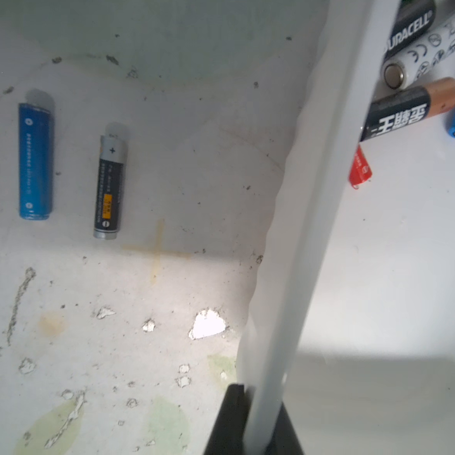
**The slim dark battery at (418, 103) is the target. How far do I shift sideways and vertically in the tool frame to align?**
right 2.9 in, up 3.3 in

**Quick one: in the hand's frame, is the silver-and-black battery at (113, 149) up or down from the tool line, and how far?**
up 2.7 in

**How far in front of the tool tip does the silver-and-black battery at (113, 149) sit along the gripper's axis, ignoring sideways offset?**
roughly 2.1 in

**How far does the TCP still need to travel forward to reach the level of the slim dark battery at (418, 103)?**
roughly 2.5 in

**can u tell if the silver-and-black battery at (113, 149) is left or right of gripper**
left

